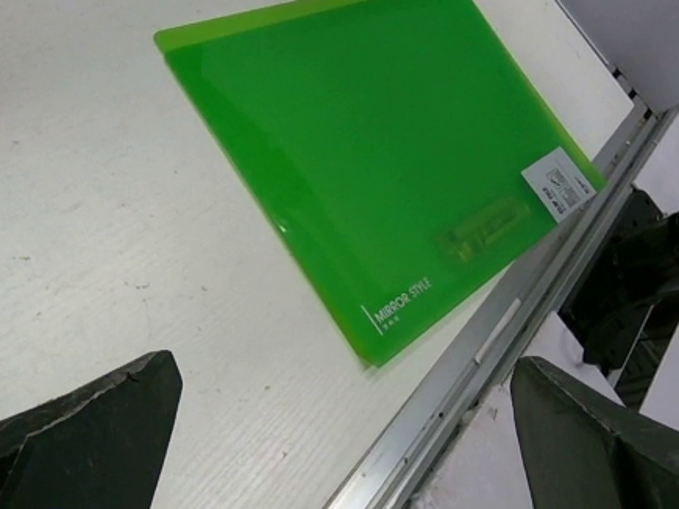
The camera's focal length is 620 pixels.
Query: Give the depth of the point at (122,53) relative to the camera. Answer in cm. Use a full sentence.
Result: Seen from the camera, the point at (122,53) lies at a depth of 37.7 centimeters.
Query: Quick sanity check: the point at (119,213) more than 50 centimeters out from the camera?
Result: no
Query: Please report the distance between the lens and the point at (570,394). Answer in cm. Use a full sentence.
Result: From where the picture was taken, the point at (570,394) is about 11.0 centimeters away.
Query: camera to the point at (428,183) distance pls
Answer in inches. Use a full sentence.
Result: The distance from the camera to the point at (428,183) is 17.9 inches.
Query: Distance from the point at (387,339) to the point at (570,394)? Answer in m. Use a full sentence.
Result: As the crow flies, the point at (570,394) to the point at (387,339) is 0.276 meters.
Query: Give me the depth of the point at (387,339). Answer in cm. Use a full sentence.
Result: The z-distance from the camera to the point at (387,339) is 38.4 centimeters.
